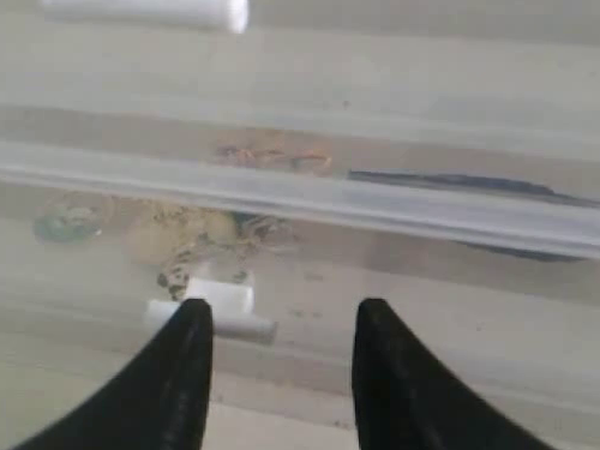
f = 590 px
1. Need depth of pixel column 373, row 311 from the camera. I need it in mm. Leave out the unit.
112
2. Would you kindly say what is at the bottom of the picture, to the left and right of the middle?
The gripper's two fingers
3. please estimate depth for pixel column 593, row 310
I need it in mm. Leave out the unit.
164
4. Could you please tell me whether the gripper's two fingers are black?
Yes, both gripper fingers are black.
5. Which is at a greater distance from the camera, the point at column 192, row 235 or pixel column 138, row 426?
point at column 192, row 235
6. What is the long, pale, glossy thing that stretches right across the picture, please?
A pale horizontal bar or rail
